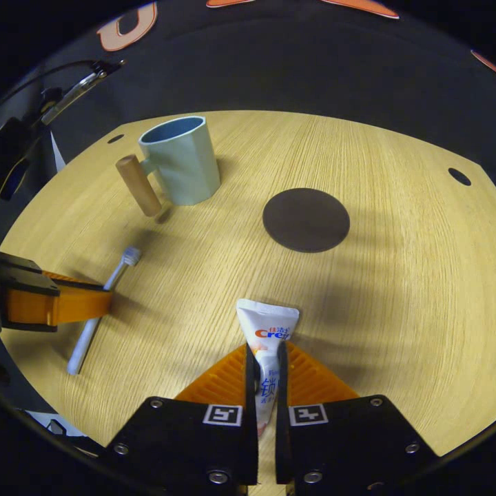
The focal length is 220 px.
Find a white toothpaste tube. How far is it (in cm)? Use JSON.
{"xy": [268, 324], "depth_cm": 13.8}
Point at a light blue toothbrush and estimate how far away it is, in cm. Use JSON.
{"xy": [122, 265], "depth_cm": 17.8}
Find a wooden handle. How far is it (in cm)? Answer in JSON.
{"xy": [138, 185], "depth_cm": 15.6}
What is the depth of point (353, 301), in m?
0.154
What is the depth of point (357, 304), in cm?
15.2
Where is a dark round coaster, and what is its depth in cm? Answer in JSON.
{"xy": [306, 220], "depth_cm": 19.5}
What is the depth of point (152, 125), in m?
0.377
